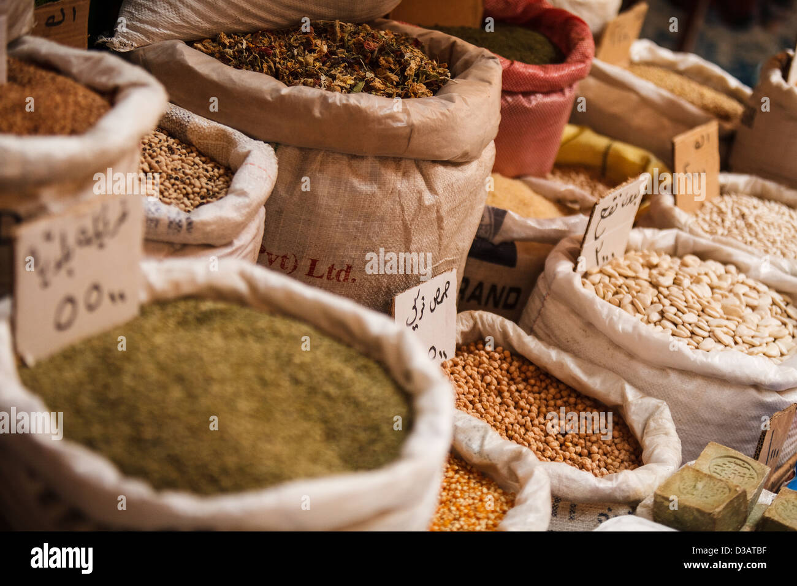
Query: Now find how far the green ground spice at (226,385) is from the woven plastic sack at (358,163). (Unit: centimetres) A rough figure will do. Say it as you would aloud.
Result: forty-one centimetres
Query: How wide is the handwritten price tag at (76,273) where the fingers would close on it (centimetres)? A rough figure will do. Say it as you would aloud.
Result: eleven centimetres
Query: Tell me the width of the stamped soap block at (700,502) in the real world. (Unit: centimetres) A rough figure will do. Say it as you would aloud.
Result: six centimetres
